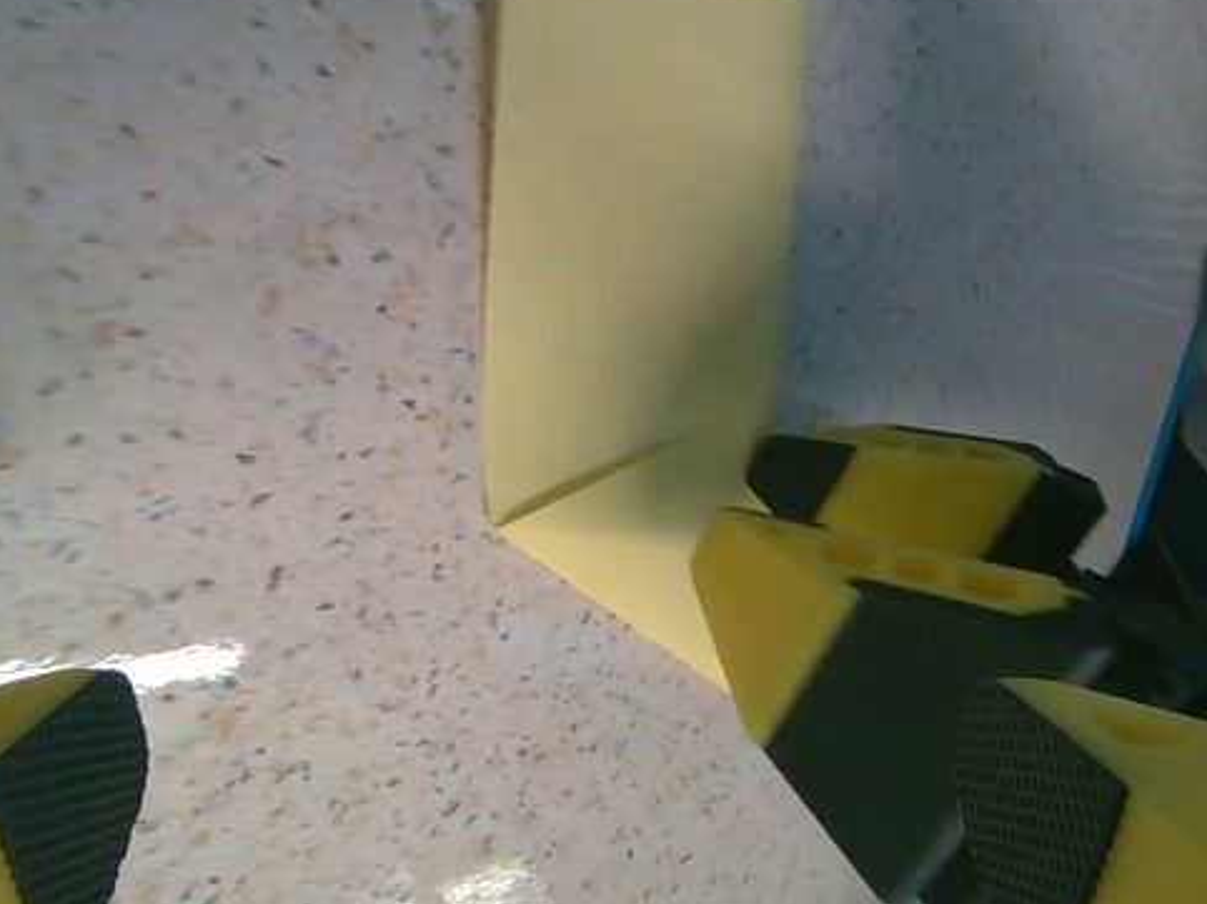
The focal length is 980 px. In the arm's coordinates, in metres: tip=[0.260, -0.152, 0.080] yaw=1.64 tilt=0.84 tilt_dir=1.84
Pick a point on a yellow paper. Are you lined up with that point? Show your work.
Yellow paper: pixel (649, 93)
Going straight down, the gripper lands at: (185, 492)
Offset right in the image ≈ 0.103 m
Offset up in the image ≈ 0.051 m
Image right, in the arm's axes = (cos(yaw), sin(yaw)) = (cos(1.64), sin(1.64)) = (-0.069, 0.998)
Image up, in the arm's axes = (-sin(yaw), cos(yaw)) = (-0.998, -0.069)
Move = offset right * image right + offset up * image up = 0.103 * (-0.069, 0.998) + 0.051 * (-0.998, -0.069) = (-0.058, 0.099) m
Goal = tip + move = (0.260, -0.152) + (-0.058, 0.099) = (0.202, -0.053) m
Distance to move = sqrt((-0.058)^2 + 0.099^2) = 0.115 m
Lined up (within 0.02 m)? 0.115 >= 0.02, so no
